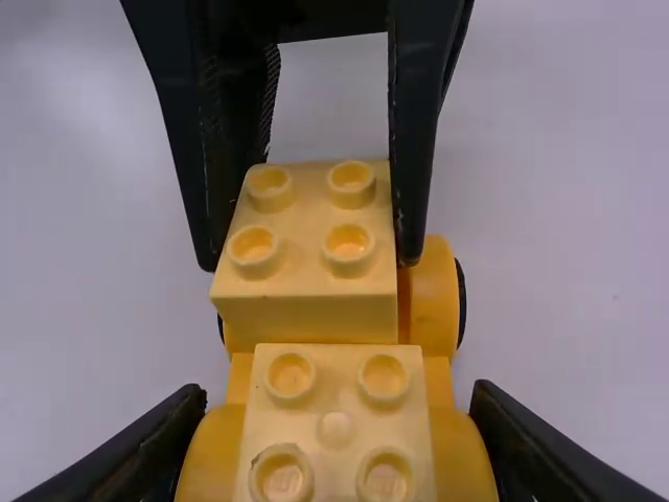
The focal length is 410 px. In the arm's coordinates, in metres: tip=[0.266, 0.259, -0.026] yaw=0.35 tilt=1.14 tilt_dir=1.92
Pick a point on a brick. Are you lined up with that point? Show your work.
Brick: at (303, 303)
Spot straight below the gripper: (338, 406)
Offset right in the image ≈ -0.006 m
Offset up in the image ≈ 0.006 m
Image right, in the arm's axes = (cos(yaw), sin(yaw)) = (cos(0.35), sin(0.35)) = (0.939, 0.343)
Image up, in the arm's axes = (-sin(yaw), cos(yaw)) = (-0.343, 0.939)
Move = offset right · image right + offset up · image up = -0.006 · (0.939, 0.343) + 0.006 · (-0.343, 0.939) = (-0.008, 0.004) m
Target = tip + move = (0.266, 0.259) + (-0.008, 0.004) = (0.258, 0.263) m
Length of the move = √((-0.008)² + 0.004²) = 0.009 m
Lined up (within 0.02 m)? 0.009 < 0.02, so yes
